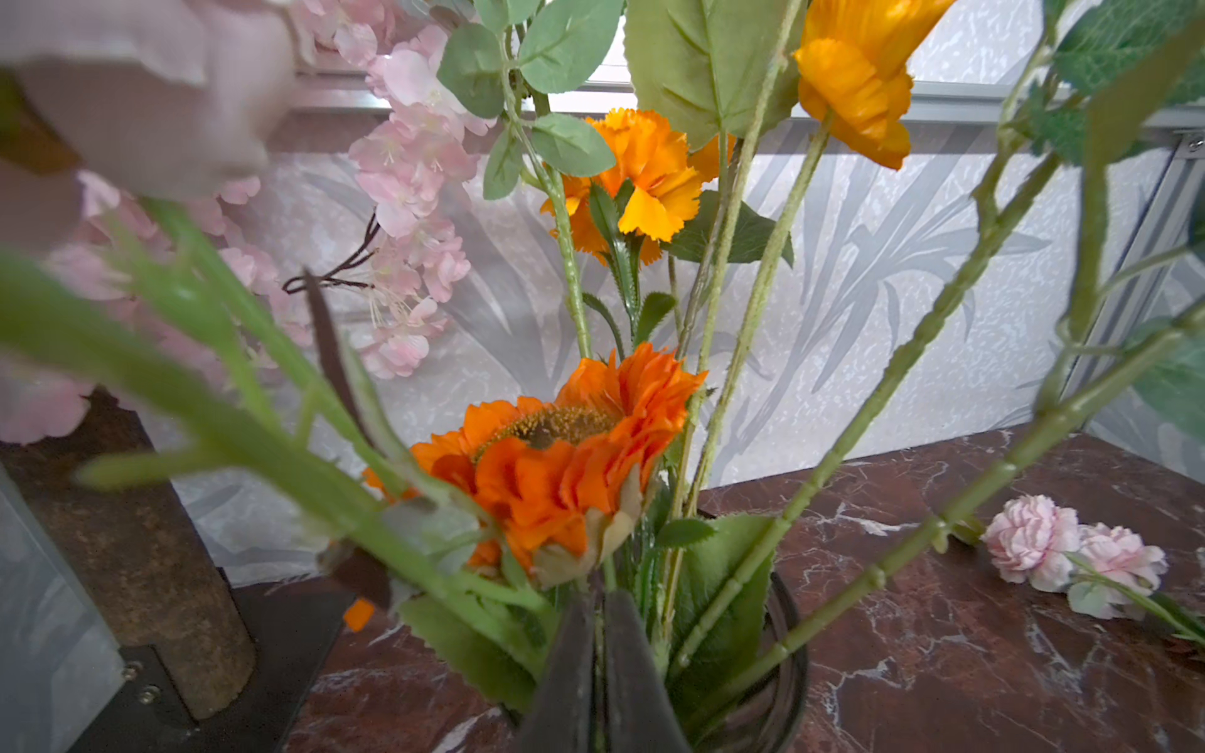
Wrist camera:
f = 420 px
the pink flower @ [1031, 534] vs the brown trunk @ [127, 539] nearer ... The brown trunk.
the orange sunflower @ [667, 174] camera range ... 17.6 centimetres.
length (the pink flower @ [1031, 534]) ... 7.3 centimetres.
